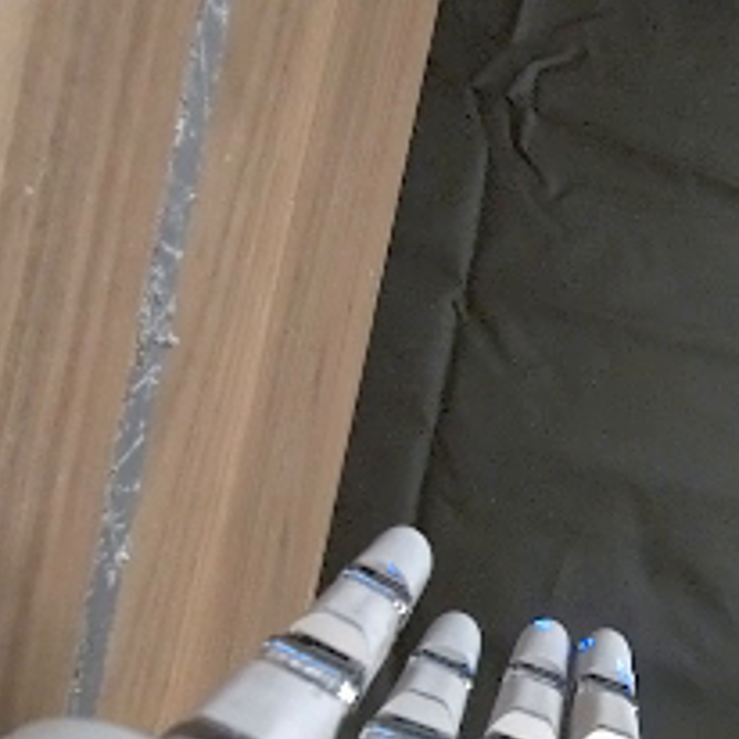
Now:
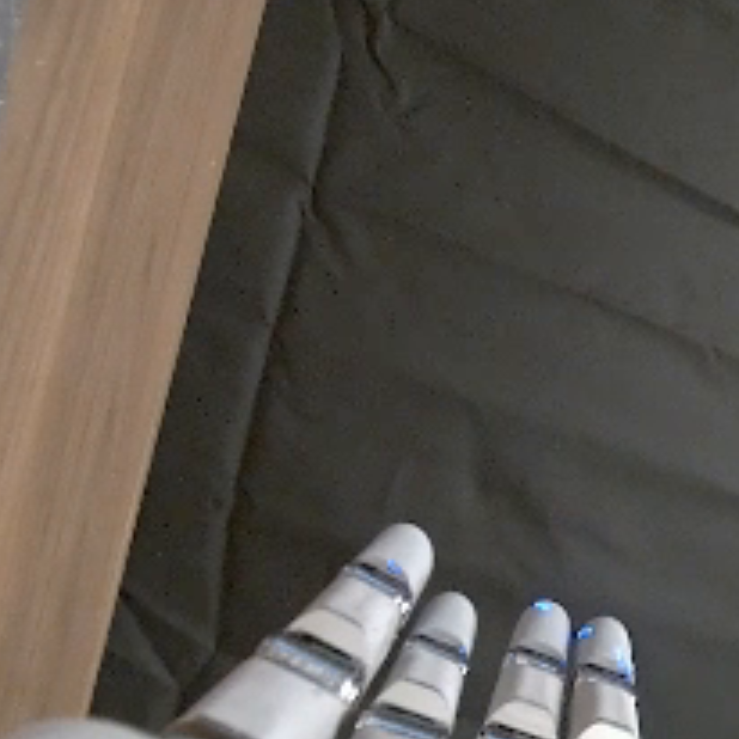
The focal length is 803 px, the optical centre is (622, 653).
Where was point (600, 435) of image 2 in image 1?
out of view
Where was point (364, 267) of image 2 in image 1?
[519, 357]
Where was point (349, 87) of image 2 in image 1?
[498, 184]
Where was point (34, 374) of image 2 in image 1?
[219, 487]
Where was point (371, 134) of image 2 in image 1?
[520, 225]
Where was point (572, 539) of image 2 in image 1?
out of view
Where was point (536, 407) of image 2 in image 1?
[702, 478]
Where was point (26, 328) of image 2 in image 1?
[213, 438]
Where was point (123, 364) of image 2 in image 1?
[297, 476]
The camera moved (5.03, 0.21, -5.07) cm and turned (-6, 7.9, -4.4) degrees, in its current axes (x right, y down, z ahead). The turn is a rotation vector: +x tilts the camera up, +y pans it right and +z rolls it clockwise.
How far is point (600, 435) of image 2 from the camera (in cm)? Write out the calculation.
In image 1: out of view, so can't triangulate
Depth by eye ~ 56.9 cm
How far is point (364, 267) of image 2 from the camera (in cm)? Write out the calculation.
In image 1: (519, 357)
Lens distortion: small, but non-square pixels can throw off triangulation
Depth by eye ~ 51.5 cm
